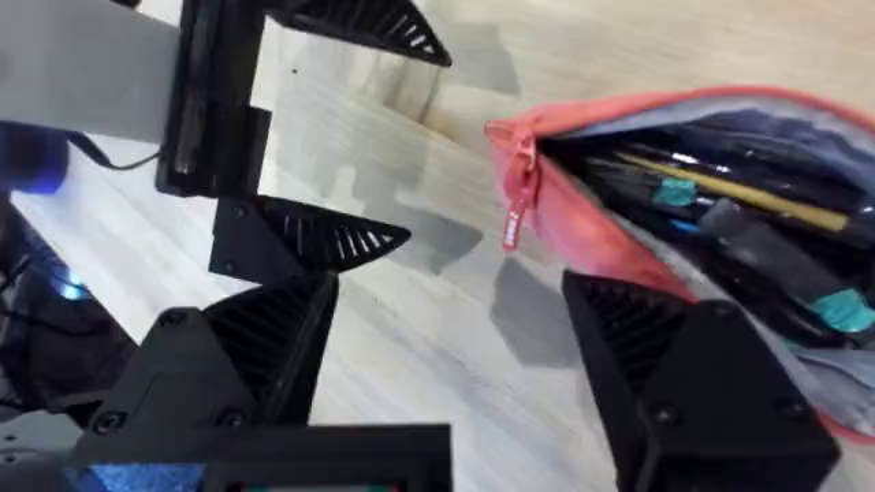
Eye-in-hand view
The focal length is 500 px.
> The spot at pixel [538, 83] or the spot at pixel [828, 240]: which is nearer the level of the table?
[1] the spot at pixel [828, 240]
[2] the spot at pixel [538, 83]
2
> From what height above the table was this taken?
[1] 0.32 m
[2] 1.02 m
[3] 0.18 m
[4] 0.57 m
1
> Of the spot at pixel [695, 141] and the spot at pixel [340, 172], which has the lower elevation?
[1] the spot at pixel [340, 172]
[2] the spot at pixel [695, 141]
1
